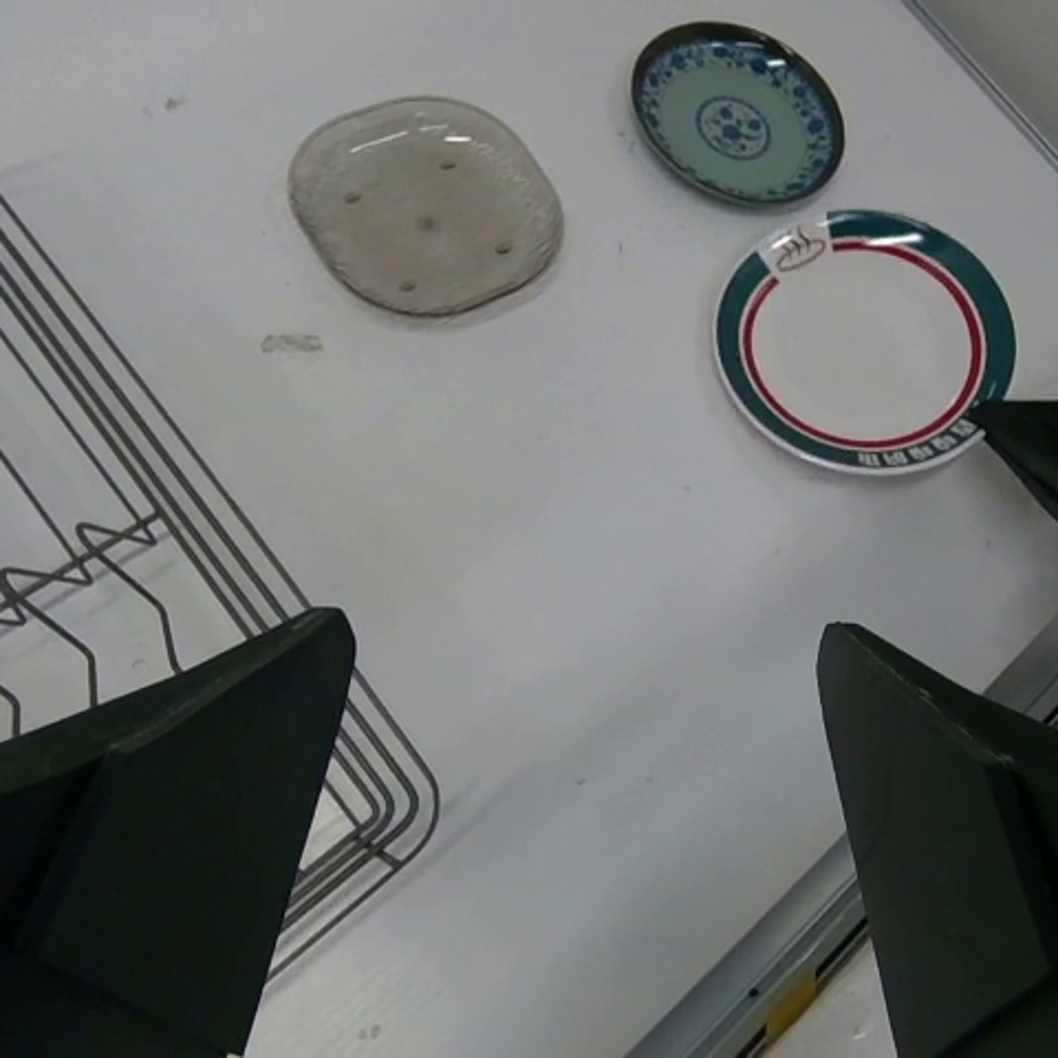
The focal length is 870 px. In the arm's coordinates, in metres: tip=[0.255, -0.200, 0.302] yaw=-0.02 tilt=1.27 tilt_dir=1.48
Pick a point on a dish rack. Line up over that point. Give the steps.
Dish rack: at (89, 563)
Where the gripper would land: (455, 790)
Error right in the picture ≈ -0.179 m
Error up in the picture ≈ 0.095 m
Picture right, in the arm's axes = (cos(yaw), sin(yaw)) = (cos(-0.02), sin(-0.02)) = (1.000, -0.020)
Picture up, in the arm's axes = (-sin(yaw), cos(yaw)) = (0.020, 1.000)
Move = error right · picture right + error up · picture up = -0.179 · (1.000, -0.020) + 0.095 · (0.020, 1.000) = (-0.177, 0.099) m
Goal = tip + move = (0.255, -0.200) + (-0.177, 0.099) = (0.078, -0.101) m
Distance to move = √((-0.177)² + 0.099²) = 0.203 m
Lined up already (within 0.02 m)? 0.203 ≥ 0.02, so no
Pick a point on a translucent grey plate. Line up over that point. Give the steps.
Translucent grey plate: at (426, 208)
Where the gripper would land: (455, 790)
Error right in the picture ≈ -0.046 m
Error up in the picture ≈ 0.327 m
Picture right, in the arm's axes = (cos(yaw), sin(yaw)) = (cos(-0.02), sin(-0.02)) = (1.000, -0.020)
Picture up, in the arm's axes = (-sin(yaw), cos(yaw)) = (0.020, 1.000)
Move = error right · picture right + error up · picture up = -0.046 · (1.000, -0.020) + 0.327 · (0.020, 1.000) = (-0.039, 0.328) m
Goal = tip + move = (0.255, -0.200) + (-0.039, 0.328) = (0.216, 0.128) m
Distance to move = √((-0.039)² + 0.328²) = 0.330 m
Lined up already (within 0.02 m)? 0.330 ≥ 0.02, so no
